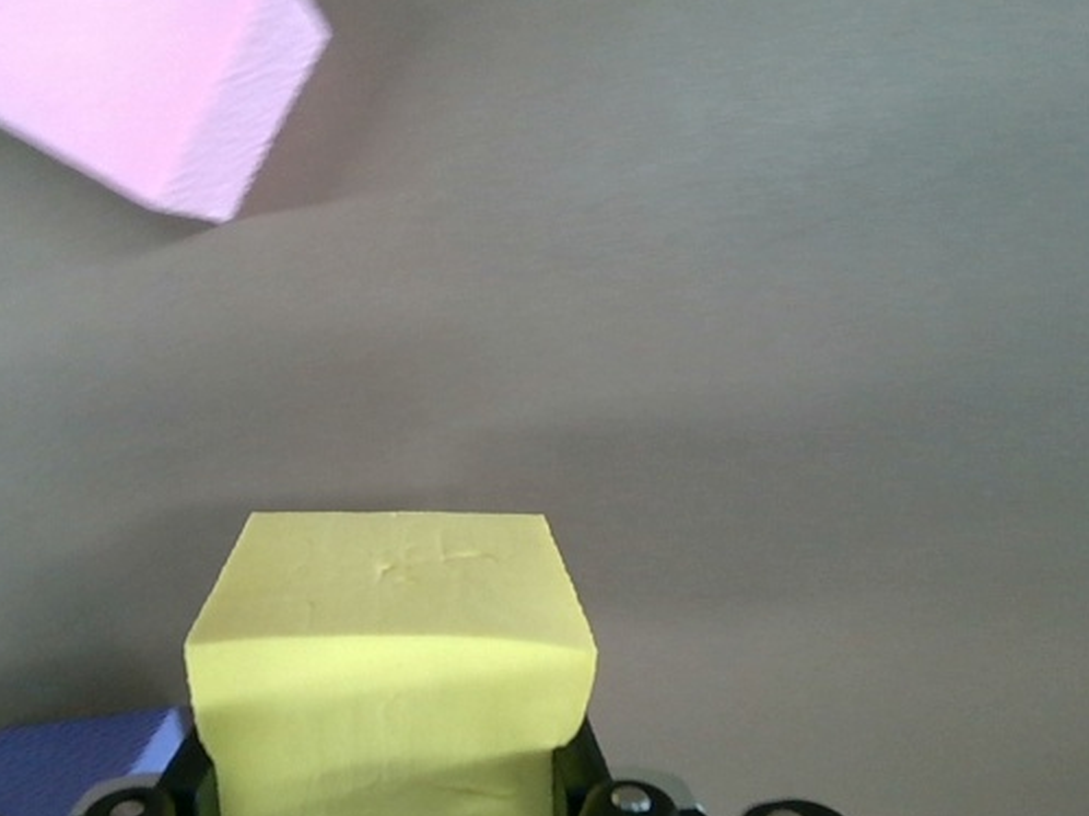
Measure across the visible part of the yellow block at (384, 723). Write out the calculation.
Physical size ~ 5.8 cm
Endpoints: (197, 723), (580, 723)
Size in pixels = 580 - 197 = 383 px
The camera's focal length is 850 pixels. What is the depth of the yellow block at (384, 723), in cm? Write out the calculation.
Distance = focal length * physical size / size in pixels = 850 * 5.8 / 383 = 12.9 cm
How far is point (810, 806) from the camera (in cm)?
10.9
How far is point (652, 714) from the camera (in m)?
0.270
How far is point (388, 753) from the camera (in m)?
0.128
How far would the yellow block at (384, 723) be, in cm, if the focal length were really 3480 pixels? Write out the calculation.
Distance = focal length * physical size / size in pixels = 3480 * 5.8 / 383 = 52.7 cm
